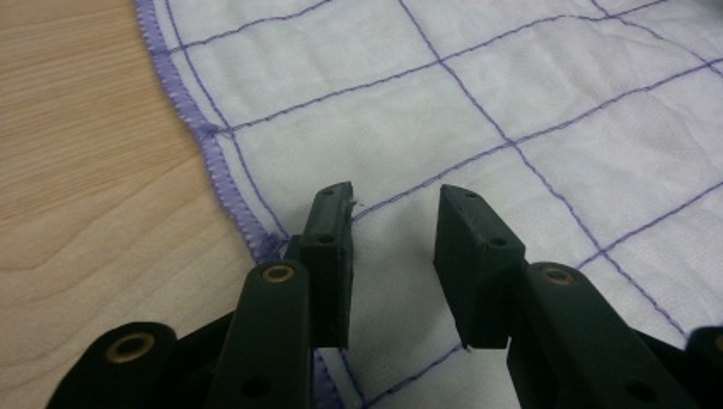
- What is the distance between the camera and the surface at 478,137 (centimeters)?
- 13.6 centimeters
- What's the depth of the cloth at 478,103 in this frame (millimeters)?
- 144 millimeters
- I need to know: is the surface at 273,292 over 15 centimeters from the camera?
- no
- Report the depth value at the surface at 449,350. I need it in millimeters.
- 102 millimeters
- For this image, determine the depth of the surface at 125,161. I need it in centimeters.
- 11.9 centimeters
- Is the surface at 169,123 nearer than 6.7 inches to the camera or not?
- yes
